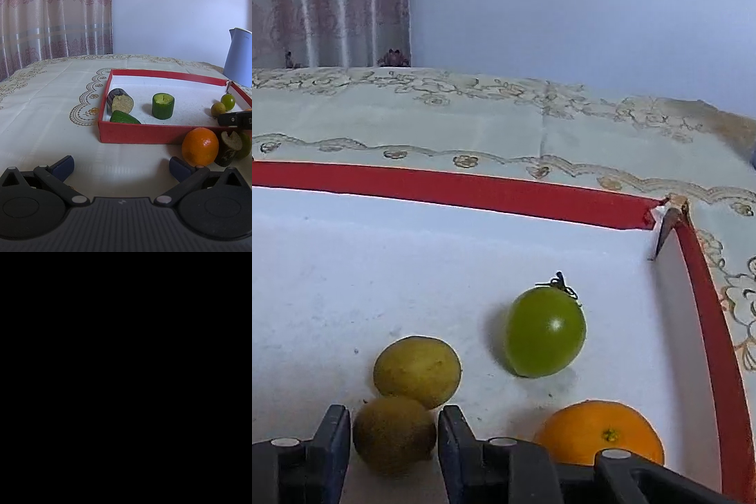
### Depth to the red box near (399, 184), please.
27.1 cm.

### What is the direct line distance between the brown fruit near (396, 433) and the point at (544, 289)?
8.1 cm.

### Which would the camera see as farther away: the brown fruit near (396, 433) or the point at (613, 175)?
The point at (613, 175).

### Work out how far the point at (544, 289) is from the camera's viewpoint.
19.9 cm.

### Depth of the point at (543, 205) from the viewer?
27.2 cm.

